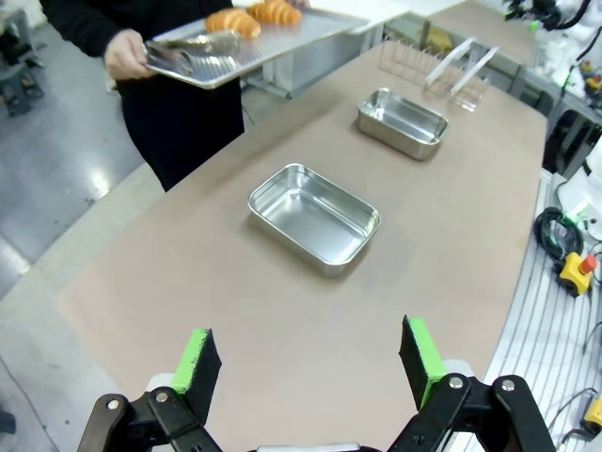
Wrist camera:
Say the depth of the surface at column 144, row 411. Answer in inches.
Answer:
approx. 3.5in
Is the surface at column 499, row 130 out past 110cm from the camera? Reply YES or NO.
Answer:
NO
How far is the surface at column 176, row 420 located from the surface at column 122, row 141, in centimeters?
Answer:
approx. 236.8cm
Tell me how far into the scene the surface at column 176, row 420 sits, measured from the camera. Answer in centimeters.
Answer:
approx. 8.4cm
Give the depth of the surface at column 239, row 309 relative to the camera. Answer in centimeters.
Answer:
approx. 47.0cm
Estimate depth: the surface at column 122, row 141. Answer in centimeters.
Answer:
approx. 198.3cm
